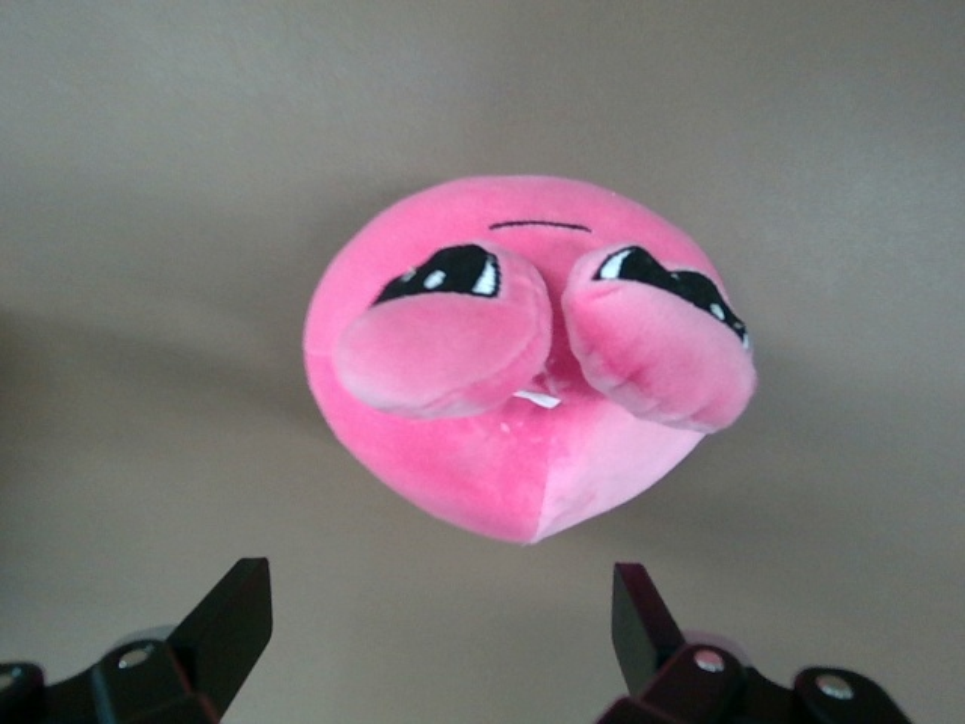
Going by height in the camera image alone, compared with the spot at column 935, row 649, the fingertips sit higher.
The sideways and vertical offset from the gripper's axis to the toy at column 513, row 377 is 0.7 inches right and 2.3 inches up.
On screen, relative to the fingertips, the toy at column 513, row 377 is higher.
